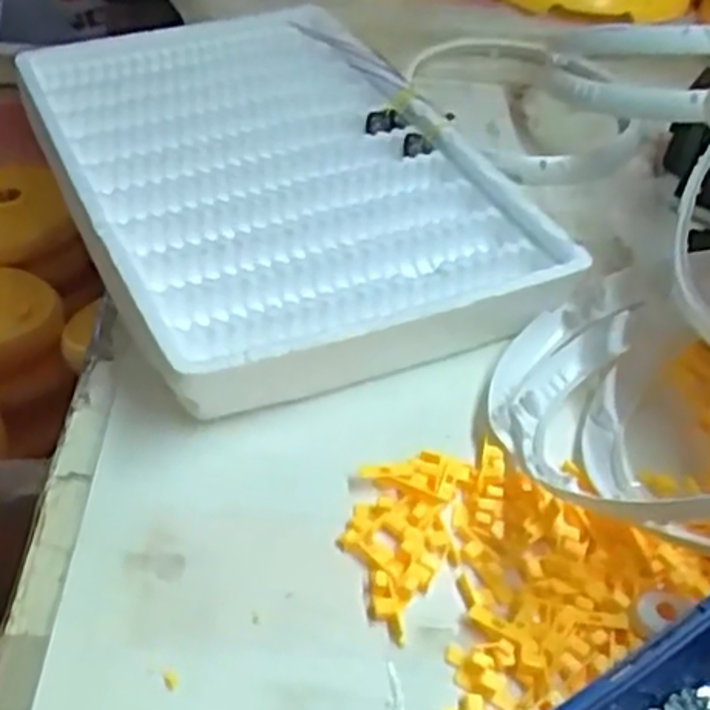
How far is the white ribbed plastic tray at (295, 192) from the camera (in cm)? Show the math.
Opposite edges: (133, 338), (550, 218)
Actual span ≈ 27.9 cm
Span in pixels = √((550 - 133)² + (338 - 218)²) = 434 px
Focal length ≈ 890 px
Distance = focal length × actual span / span in pixels = 890 × 27.9 / 434 = 57.2 cm
